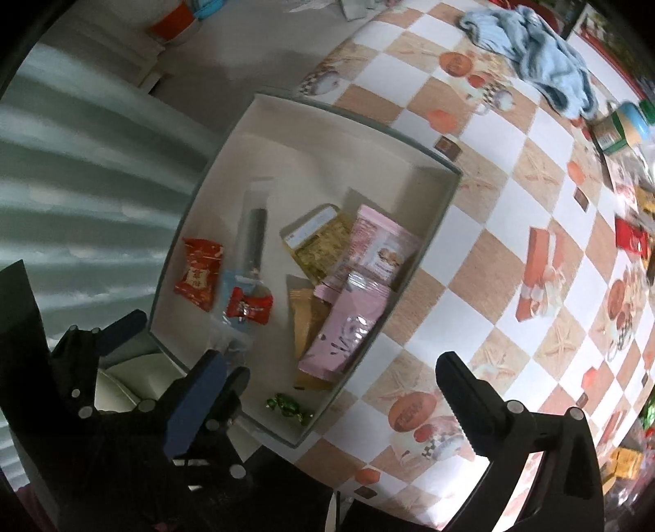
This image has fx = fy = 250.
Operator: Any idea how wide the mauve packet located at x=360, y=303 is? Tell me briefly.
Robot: Approximately 33 millimetres.
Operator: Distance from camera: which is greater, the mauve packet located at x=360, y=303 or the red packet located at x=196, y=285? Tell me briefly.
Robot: The red packet.
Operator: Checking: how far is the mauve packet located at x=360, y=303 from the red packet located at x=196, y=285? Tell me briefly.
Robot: approx 165 millimetres
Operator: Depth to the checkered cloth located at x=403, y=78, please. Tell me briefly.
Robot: About 209 millimetres.
